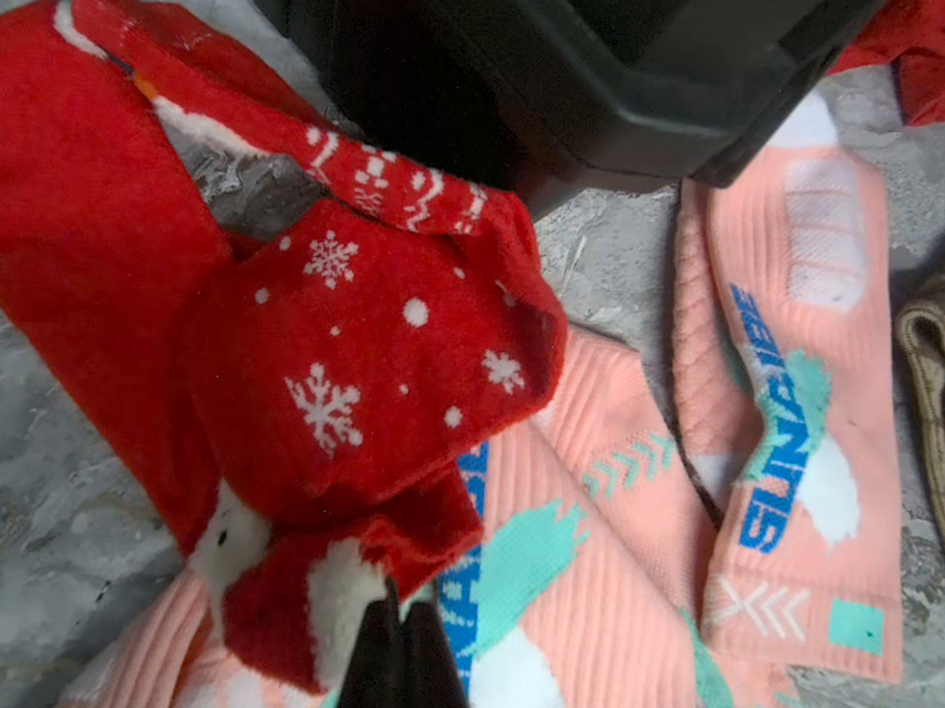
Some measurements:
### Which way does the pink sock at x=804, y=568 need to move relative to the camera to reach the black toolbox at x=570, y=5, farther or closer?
closer

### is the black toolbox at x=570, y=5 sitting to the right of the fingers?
yes

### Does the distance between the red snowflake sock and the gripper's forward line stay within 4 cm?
yes

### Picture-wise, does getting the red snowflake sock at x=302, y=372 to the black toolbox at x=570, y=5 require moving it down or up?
up

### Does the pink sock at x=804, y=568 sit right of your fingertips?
yes

